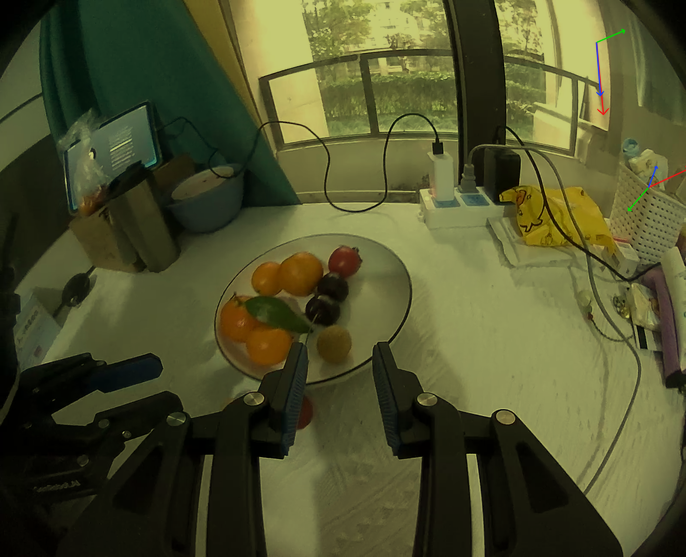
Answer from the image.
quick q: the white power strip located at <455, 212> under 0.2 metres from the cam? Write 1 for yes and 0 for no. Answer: 0
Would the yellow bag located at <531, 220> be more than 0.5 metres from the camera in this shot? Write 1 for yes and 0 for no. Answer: 0
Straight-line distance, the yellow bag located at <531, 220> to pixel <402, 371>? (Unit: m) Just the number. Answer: 0.237
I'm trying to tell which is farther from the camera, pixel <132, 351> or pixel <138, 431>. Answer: pixel <132, 351>
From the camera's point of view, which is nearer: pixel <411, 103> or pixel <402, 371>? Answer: pixel <402, 371>
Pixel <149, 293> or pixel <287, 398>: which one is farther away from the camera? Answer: pixel <149, 293>
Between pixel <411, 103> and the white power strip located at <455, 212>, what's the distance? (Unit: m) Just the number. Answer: 1.638
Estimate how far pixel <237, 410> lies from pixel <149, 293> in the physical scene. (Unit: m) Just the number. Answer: 0.352
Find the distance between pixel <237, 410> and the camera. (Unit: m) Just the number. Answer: 0.071
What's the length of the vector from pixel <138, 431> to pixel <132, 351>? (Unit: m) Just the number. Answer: 0.212
